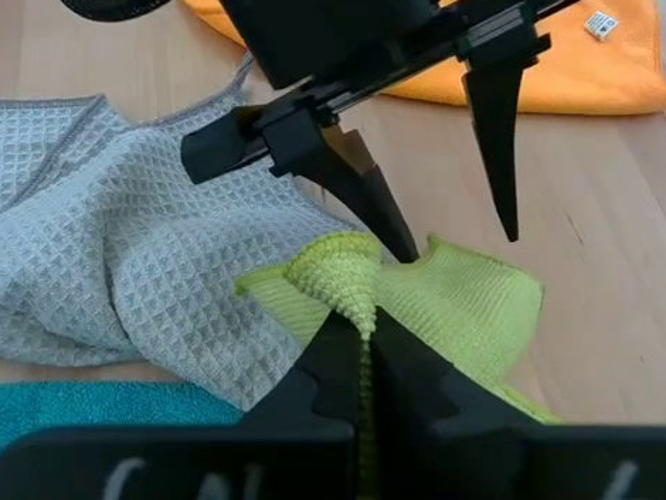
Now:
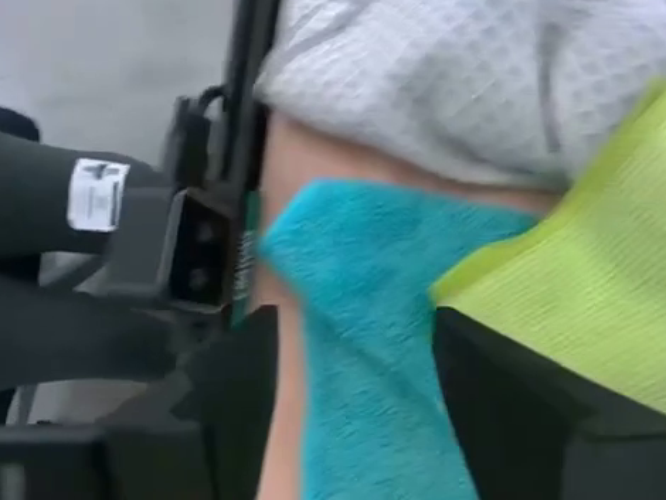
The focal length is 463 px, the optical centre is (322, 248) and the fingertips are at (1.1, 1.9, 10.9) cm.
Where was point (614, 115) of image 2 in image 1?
[154, 308]
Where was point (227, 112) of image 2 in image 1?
out of view
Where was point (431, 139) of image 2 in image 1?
[40, 339]
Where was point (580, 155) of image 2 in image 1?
[140, 338]
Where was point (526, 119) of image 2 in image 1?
[96, 319]
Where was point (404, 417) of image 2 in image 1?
out of view
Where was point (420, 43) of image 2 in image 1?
[7, 272]
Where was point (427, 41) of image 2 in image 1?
[12, 271]
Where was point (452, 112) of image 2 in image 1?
[47, 319]
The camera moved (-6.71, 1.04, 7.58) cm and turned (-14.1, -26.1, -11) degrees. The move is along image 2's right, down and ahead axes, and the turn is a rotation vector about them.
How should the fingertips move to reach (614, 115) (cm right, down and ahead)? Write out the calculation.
In image 1: (154, 308)
Lens distortion: small
With the camera's turn undone = (154, 308) rotated by (14.1, 26.1, 11) degrees = (375, 180)
Parallax in x = 375 - 614 = -239 px
Pixels from centre = 375 - 322 = 53 px
Depth = (focal length * move right - pixels from centre * move ahead) / parallax = (463 * (-6.71) - 53 * 7.58) / (-239) = (-3106.73 - 401.74) / (-239) = -3508.47 / (-239) = 14.7 cm
Right of the camera ~ 9.4 cm
Down from the camera ~ -4.3 cm
From the fingertips = (right, down, depth) - fingertips = (9.4, -4.3, 14.7) - (1.1, 1.9, 10.9) = (8.3, -6.2, 3.8) cm
Is that point where the fingertips would close? no
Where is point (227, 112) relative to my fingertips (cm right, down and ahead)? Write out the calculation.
In image 1: out of view, so can't triangulate
Estimated depth ~ 22.7 cm
Right of the camera = (x - centre x) * depth / focal length = (227 - 322) * 22.7 / 463 = -4.7 cm
Down from the camera = (y - centre y) * depth / focal length = (112 - 248) * 22.7 / 463 = -6.7 cm
From the fingertips = (right, down, depth) - fingertips = (-4.7, -6.7, 22.7) - (1.1, 1.9, 10.9) = (-5.8, -8.6, 11.8) cm
Is that point where the fingertips would close? no
